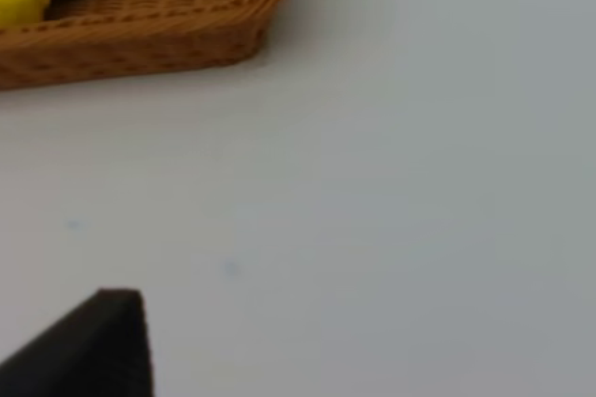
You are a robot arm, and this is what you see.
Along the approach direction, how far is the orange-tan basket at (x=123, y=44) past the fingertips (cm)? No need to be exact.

39 centimeters forward.

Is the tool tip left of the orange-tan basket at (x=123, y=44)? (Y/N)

N

